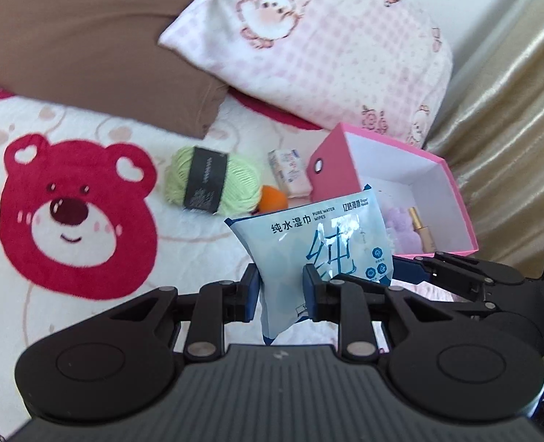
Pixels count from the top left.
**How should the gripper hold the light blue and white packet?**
Grip it gently but securely so the thin packaging doesn't get crushed or slip.

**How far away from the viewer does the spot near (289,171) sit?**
about 40.6 centimeters

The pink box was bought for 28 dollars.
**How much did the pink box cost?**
28 dollars

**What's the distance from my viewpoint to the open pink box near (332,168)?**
about 37.4 centimeters

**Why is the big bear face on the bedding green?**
The big bear face is actually red, not green.

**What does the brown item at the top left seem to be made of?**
Fabric

